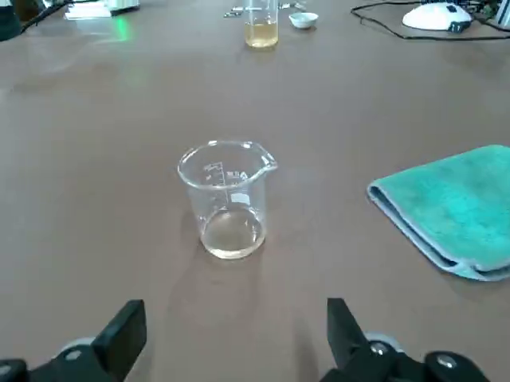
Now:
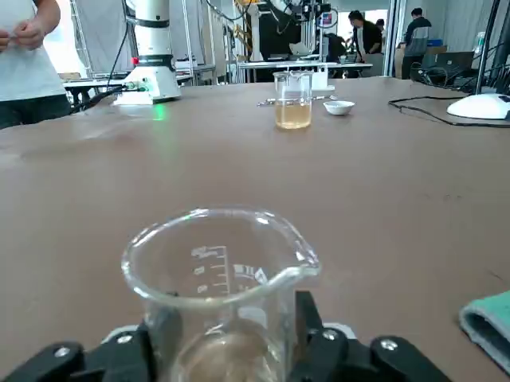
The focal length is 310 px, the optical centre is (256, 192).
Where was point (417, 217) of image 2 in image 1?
[355, 128]
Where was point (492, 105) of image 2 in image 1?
[440, 16]
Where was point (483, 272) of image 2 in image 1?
[388, 163]
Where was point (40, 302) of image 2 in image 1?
[105, 204]
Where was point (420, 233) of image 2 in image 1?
[355, 140]
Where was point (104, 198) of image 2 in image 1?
[112, 127]
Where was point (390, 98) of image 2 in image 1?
[353, 6]
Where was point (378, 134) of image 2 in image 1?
[337, 51]
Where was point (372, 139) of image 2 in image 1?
[331, 57]
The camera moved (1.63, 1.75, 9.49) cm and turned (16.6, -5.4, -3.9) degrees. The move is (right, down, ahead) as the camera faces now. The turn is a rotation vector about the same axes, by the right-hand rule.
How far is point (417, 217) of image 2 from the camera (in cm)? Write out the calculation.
In image 1: (355, 128)
Lens distortion: small
With the camera's turn undone = (355, 128) rotated by (-16.6, 5.4, 3.9) degrees = (388, 226)
Parallax in x = 388 − 417 = -29 px
Pixels from centre = 388 − 256 = 132 px
Depth = (focal length × move right − pixels from centre × move ahead) ÷ parallax = (310 × 1.63 − 132 × 9.49) ÷ (-29) = (505.3 − 1252.68) ÷ (-29) = -747.38 ÷ (-29) = 25.8 cm
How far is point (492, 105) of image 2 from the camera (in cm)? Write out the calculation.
In image 1: (440, 16)
Lens distortion: small
With the camera's turn undone = (440, 16) rotated by (-16.6, 5.4, 3.9) degrees = (467, 126)
Parallax in x = 467 − 492 = -25 px
Pixels from centre = 467 − 256 = 211 px
Depth = (focal length × move right − pixels from centre × move ahead) ÷ parallax = (310 × 1.63 − 211 × 9.49) ÷ (-25) = (505.3 − 2002.39) ÷ (-25) = -1497.09 ÷ (-25) = 59.9 cm
